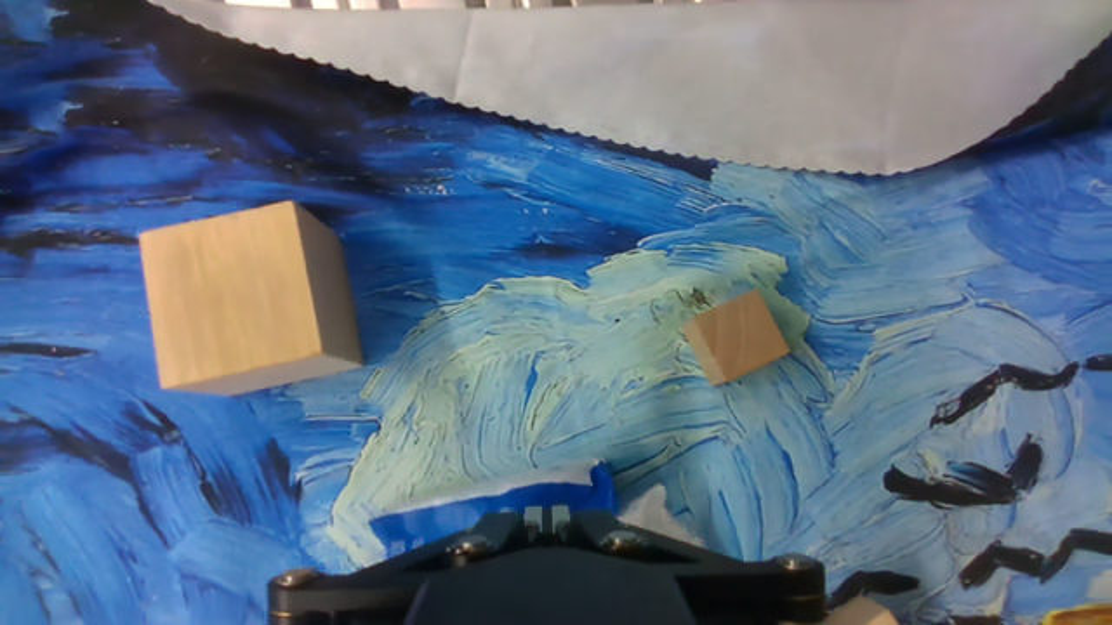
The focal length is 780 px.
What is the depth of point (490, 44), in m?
0.343
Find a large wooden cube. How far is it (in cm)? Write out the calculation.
Pixel: (245, 275)
Edges: (151, 320), (346, 280)
Size in the image = √((346 - 151)² + (320 - 280)²) = 199 px
Actual size ≈ 7.5 cm
Depth = focal length × actual size / size in the image = 780 × 7.5 / 199 = 29.4 cm
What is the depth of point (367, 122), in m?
0.353
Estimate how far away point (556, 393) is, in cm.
33.5
